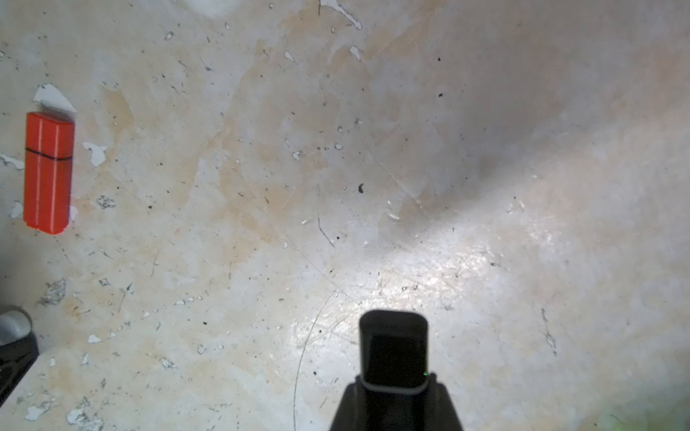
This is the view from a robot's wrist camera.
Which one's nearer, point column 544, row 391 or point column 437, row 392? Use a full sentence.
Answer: Between point column 544, row 391 and point column 437, row 392, the lens is nearest to point column 437, row 392.
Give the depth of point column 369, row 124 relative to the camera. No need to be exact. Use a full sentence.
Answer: Point column 369, row 124 is at a depth of 15 cm.
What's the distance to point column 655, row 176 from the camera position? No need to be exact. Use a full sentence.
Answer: Point column 655, row 176 appears at a camera distance of 13 cm.
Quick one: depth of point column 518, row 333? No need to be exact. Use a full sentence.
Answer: Seen from the camera, point column 518, row 333 lies at a depth of 16 cm.
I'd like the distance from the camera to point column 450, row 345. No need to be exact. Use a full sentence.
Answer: In this image, the depth of point column 450, row 345 is roughly 17 cm.
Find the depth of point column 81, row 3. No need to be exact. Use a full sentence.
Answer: In this image, the depth of point column 81, row 3 is roughly 16 cm.
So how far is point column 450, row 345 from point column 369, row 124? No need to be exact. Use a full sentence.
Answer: Point column 450, row 345 and point column 369, row 124 are 11 cm apart.
